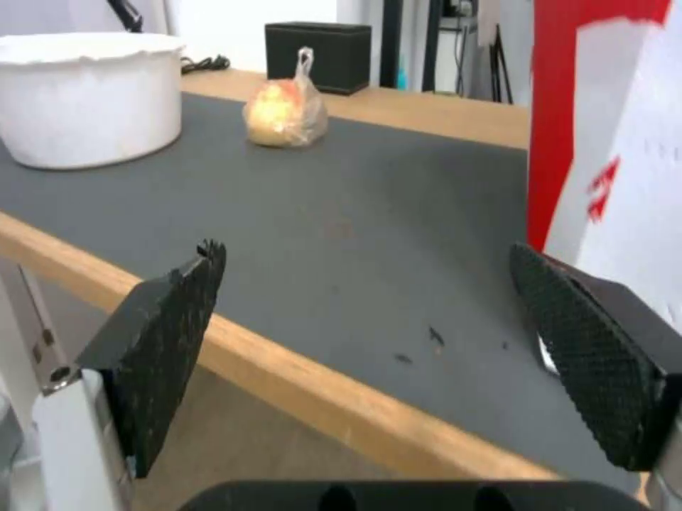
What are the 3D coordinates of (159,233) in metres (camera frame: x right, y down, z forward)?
(-0.169, -0.015, 0.318)

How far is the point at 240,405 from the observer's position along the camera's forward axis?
3.793 feet

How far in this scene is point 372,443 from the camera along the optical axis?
191 mm

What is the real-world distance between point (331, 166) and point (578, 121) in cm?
28.8

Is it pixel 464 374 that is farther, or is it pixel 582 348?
pixel 464 374

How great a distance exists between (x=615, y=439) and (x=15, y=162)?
2.018ft

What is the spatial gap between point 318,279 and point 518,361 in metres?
0.143

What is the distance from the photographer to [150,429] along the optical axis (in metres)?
0.078

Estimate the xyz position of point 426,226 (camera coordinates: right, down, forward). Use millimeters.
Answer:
(80, -20, 324)

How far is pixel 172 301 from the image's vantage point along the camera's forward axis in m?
0.090

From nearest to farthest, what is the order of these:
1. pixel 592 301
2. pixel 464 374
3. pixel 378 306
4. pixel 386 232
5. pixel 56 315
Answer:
1. pixel 592 301
2. pixel 464 374
3. pixel 378 306
4. pixel 386 232
5. pixel 56 315

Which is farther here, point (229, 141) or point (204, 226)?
point (229, 141)

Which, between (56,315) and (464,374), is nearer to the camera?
(464,374)

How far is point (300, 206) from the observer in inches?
13.92

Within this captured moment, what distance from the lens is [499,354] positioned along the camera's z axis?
214 mm

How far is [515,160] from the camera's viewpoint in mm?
448

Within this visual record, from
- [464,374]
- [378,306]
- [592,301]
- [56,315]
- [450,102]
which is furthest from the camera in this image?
[56,315]

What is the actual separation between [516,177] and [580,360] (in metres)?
0.360

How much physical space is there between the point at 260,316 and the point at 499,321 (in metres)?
0.164

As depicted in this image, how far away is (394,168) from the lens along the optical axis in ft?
1.390

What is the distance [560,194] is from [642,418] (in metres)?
0.142

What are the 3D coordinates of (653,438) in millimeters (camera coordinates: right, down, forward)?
(65, 29, 71)

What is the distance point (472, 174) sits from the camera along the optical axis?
412 millimetres
